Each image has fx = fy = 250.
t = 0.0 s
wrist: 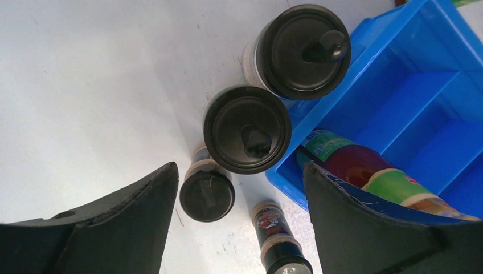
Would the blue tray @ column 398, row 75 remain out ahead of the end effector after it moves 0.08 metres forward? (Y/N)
Y
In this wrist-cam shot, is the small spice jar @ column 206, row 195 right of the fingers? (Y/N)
N
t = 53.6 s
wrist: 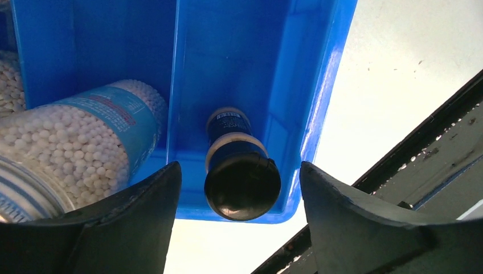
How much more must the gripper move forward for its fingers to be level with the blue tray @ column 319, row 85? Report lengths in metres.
0.028 metres
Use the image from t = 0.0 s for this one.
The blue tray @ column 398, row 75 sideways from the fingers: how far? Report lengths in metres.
Right 0.182 metres
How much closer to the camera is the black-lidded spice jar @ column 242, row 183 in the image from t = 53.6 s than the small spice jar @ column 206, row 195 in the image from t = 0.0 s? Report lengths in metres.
0.058 metres
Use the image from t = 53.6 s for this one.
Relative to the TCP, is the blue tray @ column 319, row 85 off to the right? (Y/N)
Y
